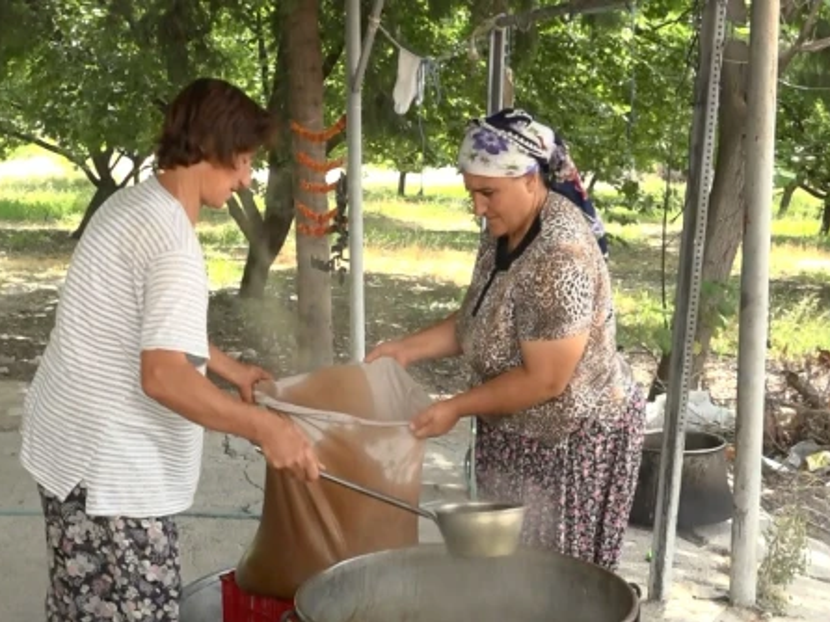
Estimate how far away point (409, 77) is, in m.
5.242
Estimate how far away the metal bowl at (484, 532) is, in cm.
247.7
